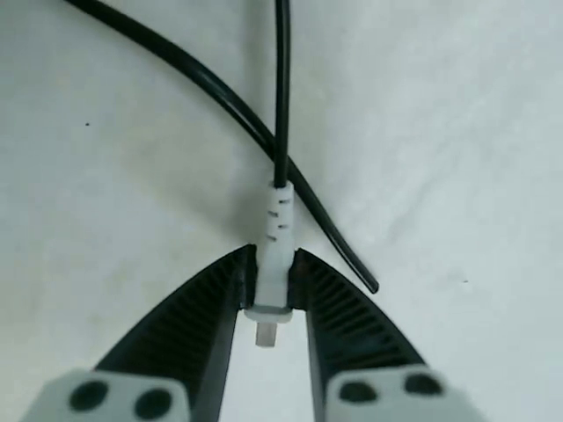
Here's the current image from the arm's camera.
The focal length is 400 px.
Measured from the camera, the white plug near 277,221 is 11.4 cm away.
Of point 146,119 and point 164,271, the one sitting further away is point 164,271.
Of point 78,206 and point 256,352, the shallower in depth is point 78,206.
